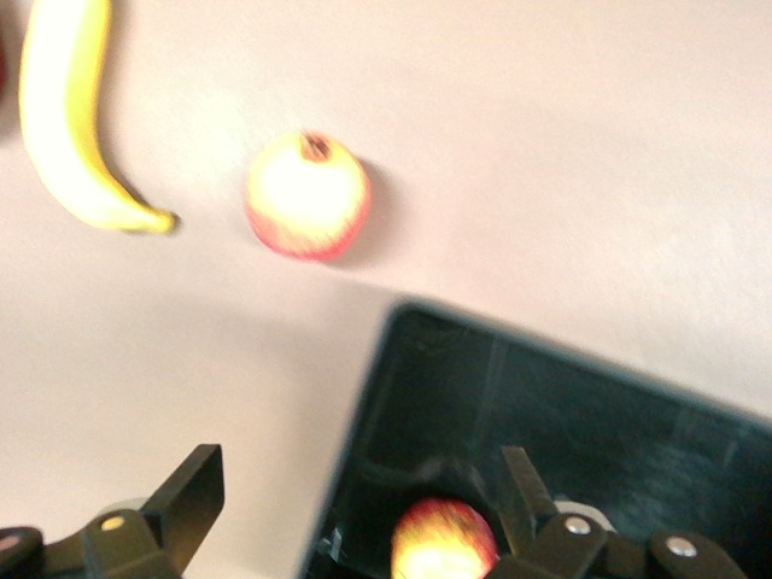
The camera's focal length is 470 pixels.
1. Which side of the photo, bottom or top, should a crop start from so that the apple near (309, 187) disappears before the banana?
bottom
2. Want the banana closer to the image centre? Push it from which side, right or left?
left
3. If the banana were in the middle of the frame, which direction, left or right, would the camera turn to put the apple there instead?
right
